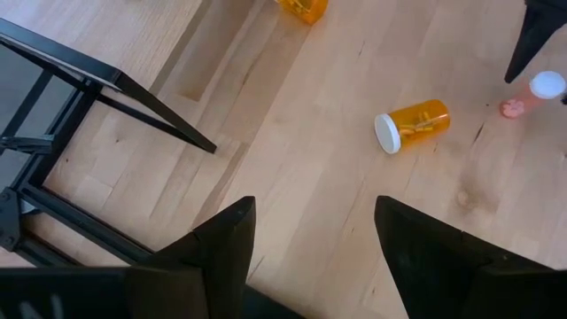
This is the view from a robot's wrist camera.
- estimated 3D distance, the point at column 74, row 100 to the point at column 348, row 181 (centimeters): 38.0
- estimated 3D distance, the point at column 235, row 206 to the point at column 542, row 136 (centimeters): 37.6
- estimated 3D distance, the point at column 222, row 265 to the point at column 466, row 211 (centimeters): 32.0
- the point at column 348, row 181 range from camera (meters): 0.332
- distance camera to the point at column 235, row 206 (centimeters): 9.6
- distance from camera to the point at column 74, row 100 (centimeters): 38.7
